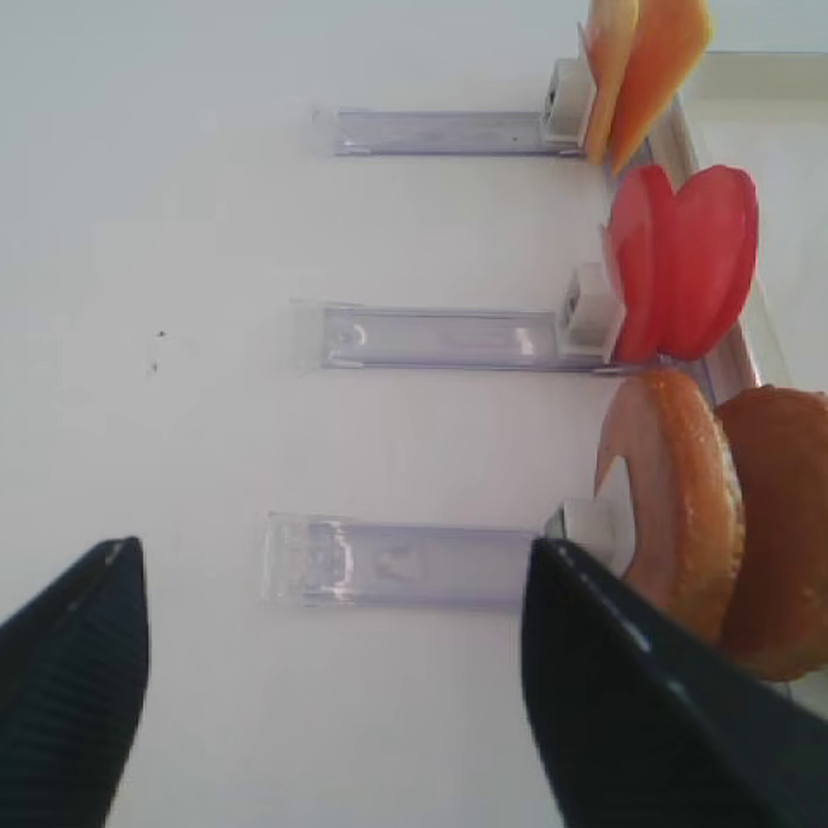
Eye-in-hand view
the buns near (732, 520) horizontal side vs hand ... right
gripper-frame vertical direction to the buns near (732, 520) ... down
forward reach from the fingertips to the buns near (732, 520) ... 101 millimetres
